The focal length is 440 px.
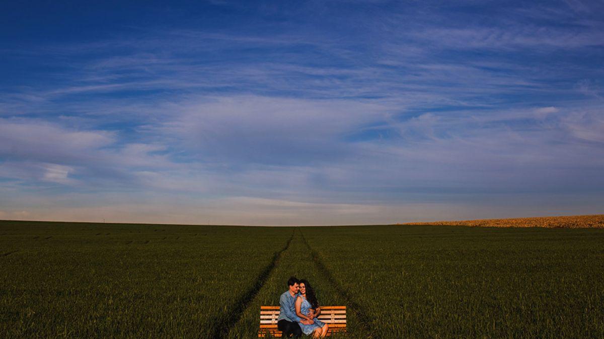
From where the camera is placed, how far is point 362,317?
11.1 meters

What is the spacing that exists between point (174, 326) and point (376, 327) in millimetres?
4331

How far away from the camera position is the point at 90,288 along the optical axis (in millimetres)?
15375

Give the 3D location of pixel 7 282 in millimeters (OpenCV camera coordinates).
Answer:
(-11469, 4398, 17156)

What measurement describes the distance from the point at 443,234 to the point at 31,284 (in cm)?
5549

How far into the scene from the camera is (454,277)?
17594 millimetres

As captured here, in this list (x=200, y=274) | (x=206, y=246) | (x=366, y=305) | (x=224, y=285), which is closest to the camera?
(x=366, y=305)

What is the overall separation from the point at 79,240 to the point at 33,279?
109 feet

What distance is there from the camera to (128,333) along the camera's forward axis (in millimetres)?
9086

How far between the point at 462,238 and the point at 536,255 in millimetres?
24526

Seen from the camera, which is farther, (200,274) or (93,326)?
(200,274)

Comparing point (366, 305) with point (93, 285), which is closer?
point (366, 305)

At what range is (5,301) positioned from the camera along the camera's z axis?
12859 millimetres

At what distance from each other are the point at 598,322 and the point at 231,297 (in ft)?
30.6

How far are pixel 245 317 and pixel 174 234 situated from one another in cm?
5907

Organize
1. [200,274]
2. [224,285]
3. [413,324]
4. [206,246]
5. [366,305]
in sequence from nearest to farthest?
[413,324] < [366,305] < [224,285] < [200,274] < [206,246]

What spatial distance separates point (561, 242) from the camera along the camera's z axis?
39.2 meters

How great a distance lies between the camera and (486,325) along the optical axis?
374 inches

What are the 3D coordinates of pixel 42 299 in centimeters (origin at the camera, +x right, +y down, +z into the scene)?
(-783, 392, 1330)

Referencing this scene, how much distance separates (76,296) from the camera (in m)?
13.6

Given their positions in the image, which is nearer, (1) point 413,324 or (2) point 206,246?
(1) point 413,324

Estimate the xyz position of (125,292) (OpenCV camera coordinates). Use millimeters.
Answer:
(-5631, 3933, 14031)

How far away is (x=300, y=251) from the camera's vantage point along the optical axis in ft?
109
